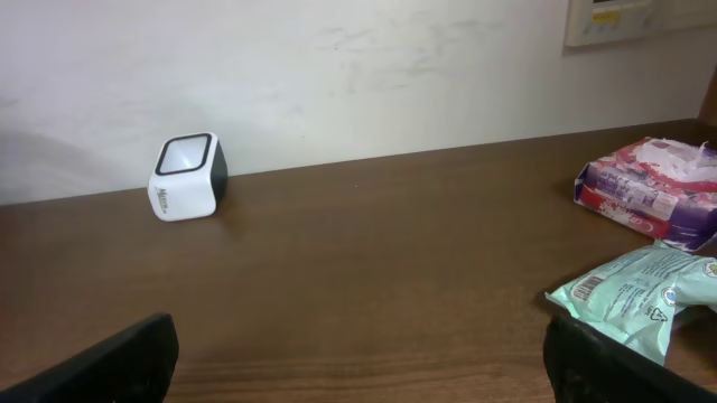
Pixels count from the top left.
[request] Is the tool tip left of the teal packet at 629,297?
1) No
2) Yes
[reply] 2)
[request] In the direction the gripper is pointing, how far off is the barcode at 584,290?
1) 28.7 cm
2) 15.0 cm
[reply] 2)
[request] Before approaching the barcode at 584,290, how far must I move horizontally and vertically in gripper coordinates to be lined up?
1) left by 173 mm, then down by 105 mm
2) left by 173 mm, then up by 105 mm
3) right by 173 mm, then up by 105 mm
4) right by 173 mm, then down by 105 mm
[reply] 4)
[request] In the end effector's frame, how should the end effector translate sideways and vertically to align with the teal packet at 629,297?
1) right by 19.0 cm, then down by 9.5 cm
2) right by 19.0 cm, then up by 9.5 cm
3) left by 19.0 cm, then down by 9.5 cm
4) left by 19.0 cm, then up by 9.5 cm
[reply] 1)
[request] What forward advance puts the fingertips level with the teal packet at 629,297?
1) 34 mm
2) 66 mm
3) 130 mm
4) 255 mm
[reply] 3)
